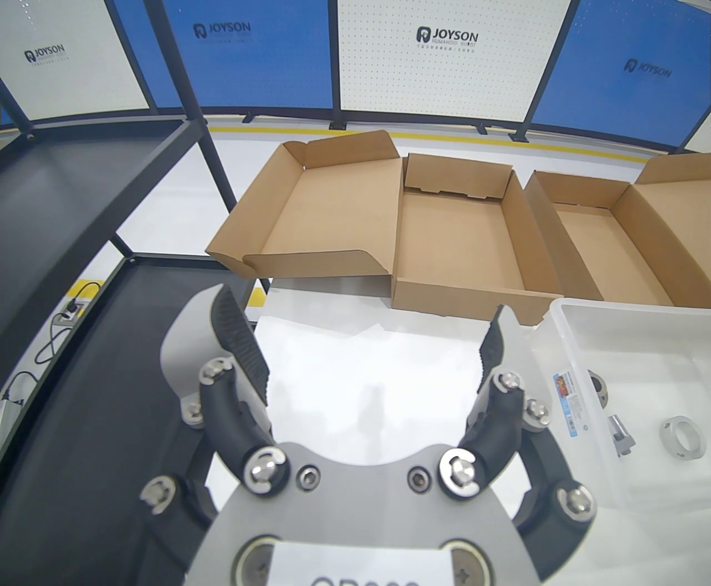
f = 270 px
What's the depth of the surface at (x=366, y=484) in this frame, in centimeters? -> 6.0 centimeters.
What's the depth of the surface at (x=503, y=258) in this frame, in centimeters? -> 44.1 centimeters.
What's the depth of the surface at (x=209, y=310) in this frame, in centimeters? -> 9.5 centimeters.
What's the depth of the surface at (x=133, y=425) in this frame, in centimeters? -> 45.9 centimeters.
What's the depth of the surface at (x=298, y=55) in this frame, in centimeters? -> 167.8 centimeters.
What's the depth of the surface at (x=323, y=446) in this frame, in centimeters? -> 28.4 centimeters.
